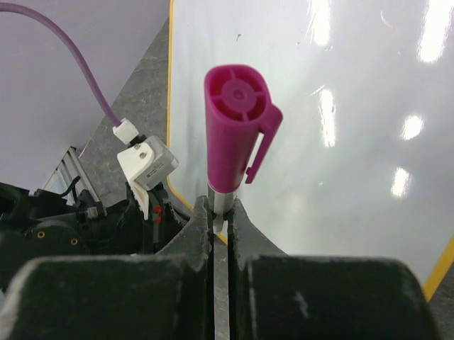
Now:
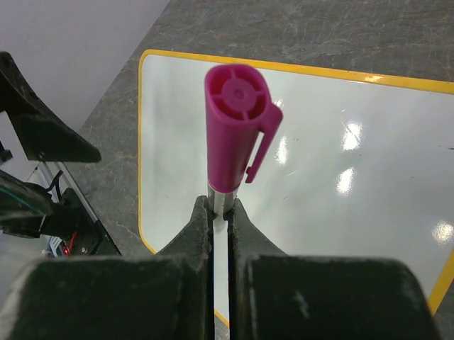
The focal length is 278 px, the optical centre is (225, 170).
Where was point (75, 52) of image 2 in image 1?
[90, 52]
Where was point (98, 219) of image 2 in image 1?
hidden
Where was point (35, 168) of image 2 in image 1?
[56, 169]
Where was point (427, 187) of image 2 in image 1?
out of view
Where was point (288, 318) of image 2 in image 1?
on the gripper
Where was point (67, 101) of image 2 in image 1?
[83, 102]
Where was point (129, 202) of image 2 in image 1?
hidden
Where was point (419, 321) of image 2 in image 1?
on the gripper
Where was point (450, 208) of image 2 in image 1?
out of view
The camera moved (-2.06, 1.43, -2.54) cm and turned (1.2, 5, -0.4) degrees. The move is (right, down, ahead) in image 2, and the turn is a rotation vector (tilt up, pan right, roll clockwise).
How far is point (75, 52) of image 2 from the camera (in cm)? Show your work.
In image 1: (90, 52)
Lens distortion: small
Without the rotation = (90, 52) rotated by (-1.2, -5, 0.4) degrees = (61, 52)
Disparity in x = 61 - 75 = -14 px
Pixels from centre = 61 - 225 = -164 px
Depth = (focal length · move right - pixels from centre · move ahead) / disparity = (278 · (-2.06) - (-164) · (-2.54)) / (-14) = (-572.68 - 416.56) / (-14) = -989.24 / (-14) = 70.7 cm
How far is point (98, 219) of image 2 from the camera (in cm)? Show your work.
In image 1: hidden, so can't triangulate
Depth ≈ 54.4 cm
